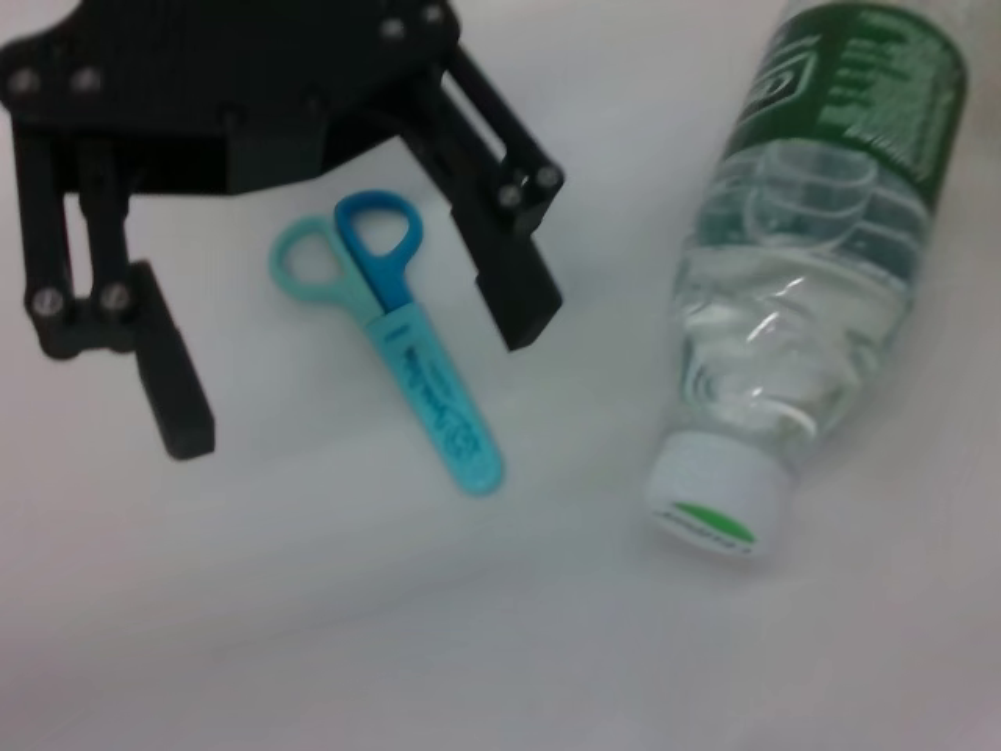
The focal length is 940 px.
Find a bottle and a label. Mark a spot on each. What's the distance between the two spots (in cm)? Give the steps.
Bottle: pixel (801, 269), depth ≈ 22.3 cm
Label: pixel (861, 77), depth ≈ 24.3 cm
Gap in the image plane ≈ 5.5 cm
Depth gap = 24.3 − 22.3 = 2.0 cm
Total distance = √(gap in the image plane² + depth gap²) = √(5.5² + 2.0²) = 5.9 cm
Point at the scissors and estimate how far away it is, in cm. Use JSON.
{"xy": [369, 288], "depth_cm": 30.3}
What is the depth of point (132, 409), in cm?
30.2
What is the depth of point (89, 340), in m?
0.171
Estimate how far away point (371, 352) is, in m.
0.298
